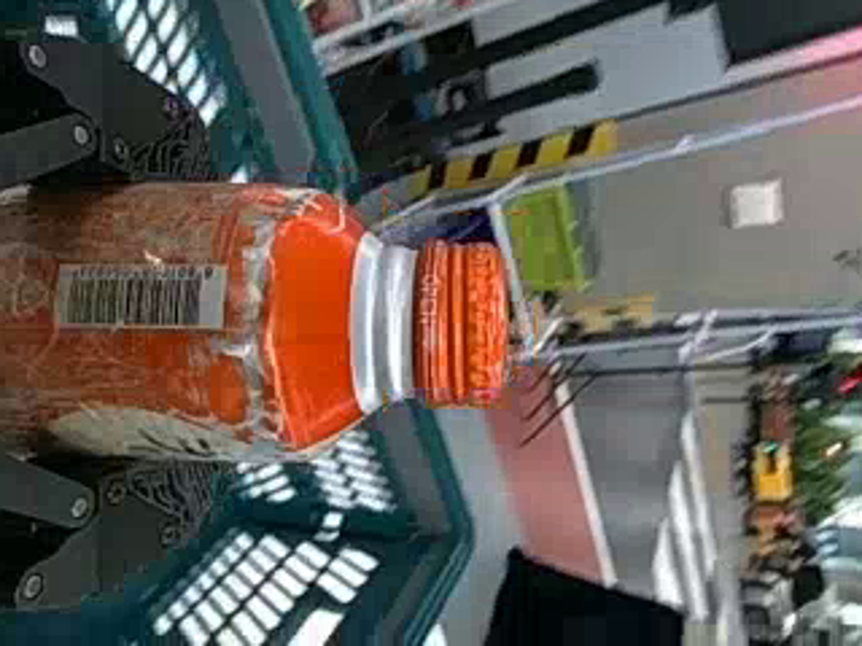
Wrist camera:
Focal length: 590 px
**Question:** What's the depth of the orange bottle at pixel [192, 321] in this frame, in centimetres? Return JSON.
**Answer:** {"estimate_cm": 12.3}

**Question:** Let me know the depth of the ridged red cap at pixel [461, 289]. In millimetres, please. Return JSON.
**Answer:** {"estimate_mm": 135}

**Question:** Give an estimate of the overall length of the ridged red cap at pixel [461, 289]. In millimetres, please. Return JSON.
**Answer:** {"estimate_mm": 38}

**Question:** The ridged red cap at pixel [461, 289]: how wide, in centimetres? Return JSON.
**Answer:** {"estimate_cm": 2.2}

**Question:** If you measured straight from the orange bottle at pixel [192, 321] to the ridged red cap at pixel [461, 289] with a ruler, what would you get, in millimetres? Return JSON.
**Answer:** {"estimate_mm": 59}

